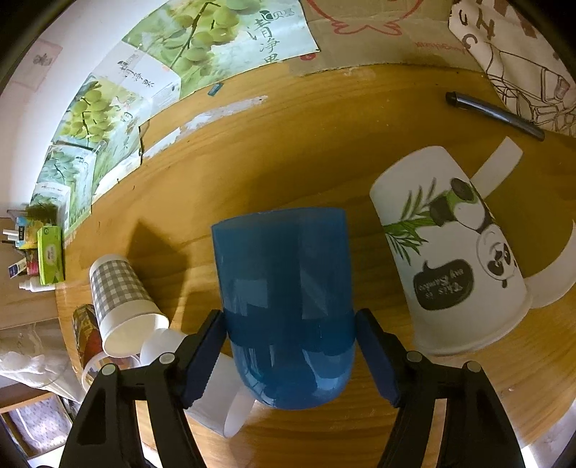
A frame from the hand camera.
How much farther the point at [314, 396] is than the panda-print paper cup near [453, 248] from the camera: 2.3 cm.
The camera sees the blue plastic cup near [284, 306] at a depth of 8.9 cm.
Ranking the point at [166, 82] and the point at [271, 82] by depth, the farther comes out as the point at [166, 82].
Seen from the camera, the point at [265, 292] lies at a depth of 8.9 cm.
